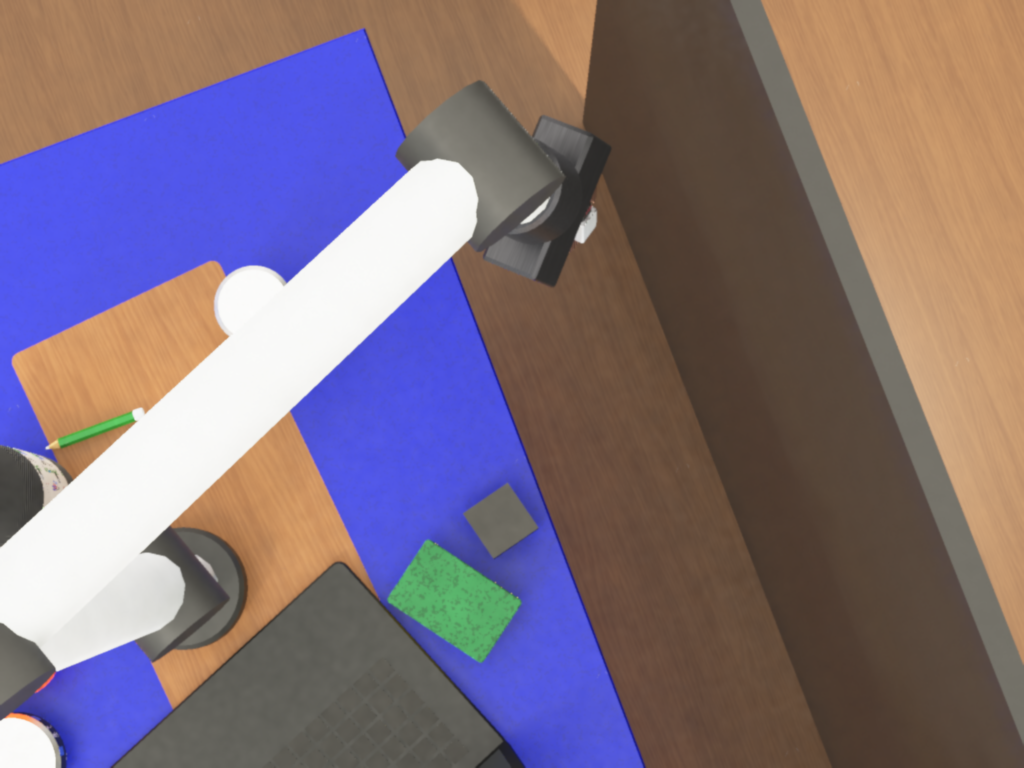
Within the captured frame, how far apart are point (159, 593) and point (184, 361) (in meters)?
0.356

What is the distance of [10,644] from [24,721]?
2.136 ft

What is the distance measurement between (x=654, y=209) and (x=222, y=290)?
0.741 m

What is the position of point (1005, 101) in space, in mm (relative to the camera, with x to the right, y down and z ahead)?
(630, -361, 3057)

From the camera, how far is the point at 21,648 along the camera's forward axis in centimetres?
143.6

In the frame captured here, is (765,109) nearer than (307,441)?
Yes

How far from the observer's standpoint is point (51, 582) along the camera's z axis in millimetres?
1455

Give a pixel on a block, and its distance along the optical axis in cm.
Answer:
[500,521], 205.9 cm

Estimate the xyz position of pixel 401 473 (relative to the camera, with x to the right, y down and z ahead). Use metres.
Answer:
(-0.097, 0.079, 2.110)

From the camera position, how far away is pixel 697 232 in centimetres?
232.1

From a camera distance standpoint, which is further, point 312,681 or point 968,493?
point 968,493

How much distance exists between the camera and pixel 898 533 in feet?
5.921

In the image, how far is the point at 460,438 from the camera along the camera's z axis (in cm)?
211.2

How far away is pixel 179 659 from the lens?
6.877 feet

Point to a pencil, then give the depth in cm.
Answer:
[97,429], 210.5 cm

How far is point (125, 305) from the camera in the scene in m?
2.123

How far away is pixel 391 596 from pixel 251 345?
1.862 feet

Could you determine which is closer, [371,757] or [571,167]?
[571,167]

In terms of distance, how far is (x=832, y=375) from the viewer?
1.834 metres
